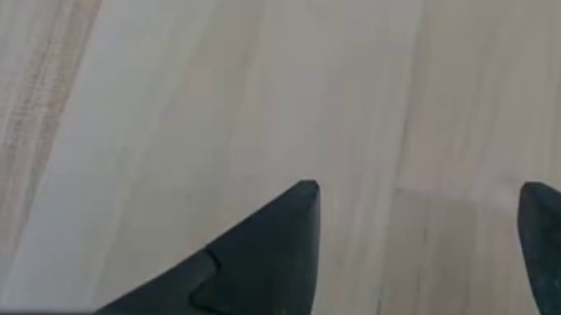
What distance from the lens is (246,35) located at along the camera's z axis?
156mm

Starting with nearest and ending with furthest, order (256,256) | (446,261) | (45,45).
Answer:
1. (256,256)
2. (446,261)
3. (45,45)

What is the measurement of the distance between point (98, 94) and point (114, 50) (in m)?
0.014

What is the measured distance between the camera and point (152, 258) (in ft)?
0.476

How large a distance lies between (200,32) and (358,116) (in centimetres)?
5.2

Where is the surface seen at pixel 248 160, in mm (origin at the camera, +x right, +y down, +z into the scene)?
(-8, 1, 148)

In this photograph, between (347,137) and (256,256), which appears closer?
(256,256)

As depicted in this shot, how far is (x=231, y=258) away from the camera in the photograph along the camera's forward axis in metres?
0.075

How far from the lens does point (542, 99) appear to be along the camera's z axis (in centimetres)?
14.3

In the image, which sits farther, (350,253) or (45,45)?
(45,45)

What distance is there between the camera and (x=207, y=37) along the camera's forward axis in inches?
6.21

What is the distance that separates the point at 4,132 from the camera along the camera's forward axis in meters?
0.157

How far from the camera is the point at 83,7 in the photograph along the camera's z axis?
0.164 metres

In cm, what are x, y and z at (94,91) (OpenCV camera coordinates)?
(-5.1, -1.9, 15.7)

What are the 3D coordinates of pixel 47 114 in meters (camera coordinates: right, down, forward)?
(-0.063, -0.012, 0.157)

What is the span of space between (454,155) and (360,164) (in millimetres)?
26

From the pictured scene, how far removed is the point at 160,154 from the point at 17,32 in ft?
0.187

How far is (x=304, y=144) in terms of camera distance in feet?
0.483

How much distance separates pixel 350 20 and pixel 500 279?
8.4 centimetres

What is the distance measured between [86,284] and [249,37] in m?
0.078

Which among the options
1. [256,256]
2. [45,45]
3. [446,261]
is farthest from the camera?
[45,45]

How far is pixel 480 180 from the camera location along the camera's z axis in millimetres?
140
